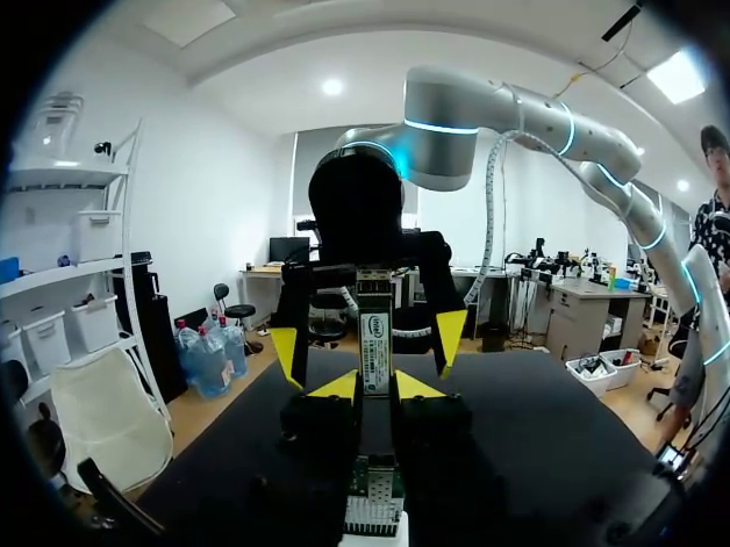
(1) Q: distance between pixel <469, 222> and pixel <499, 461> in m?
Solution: 2.77 m
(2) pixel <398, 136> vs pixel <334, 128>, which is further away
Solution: Pixel <334, 128>
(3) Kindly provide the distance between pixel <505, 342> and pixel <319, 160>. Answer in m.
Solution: 3.11 m
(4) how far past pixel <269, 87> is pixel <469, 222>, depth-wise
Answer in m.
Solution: 0.91 m
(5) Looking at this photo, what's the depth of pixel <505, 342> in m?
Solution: 2.18 m
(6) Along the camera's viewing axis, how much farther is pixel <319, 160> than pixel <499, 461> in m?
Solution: 2.73 m
